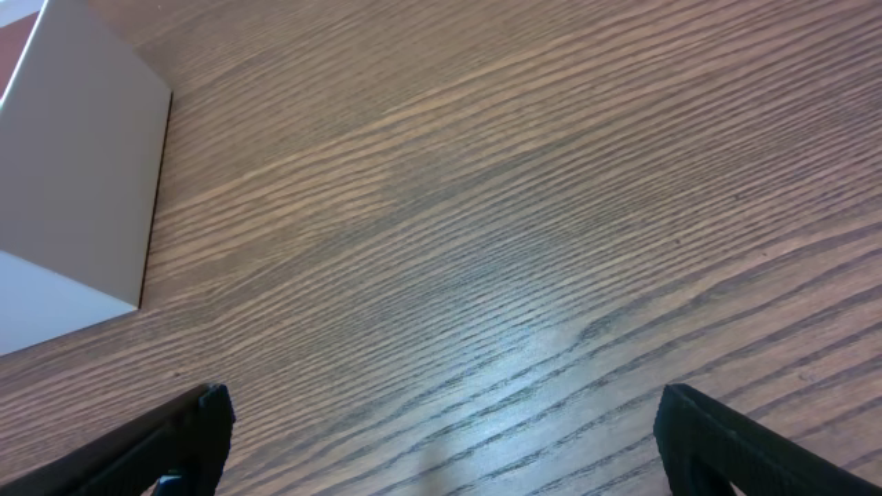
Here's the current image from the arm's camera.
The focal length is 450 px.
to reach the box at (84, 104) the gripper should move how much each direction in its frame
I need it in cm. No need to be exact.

20 cm to the left, 4 cm up and 19 cm forward, relative to the hand.

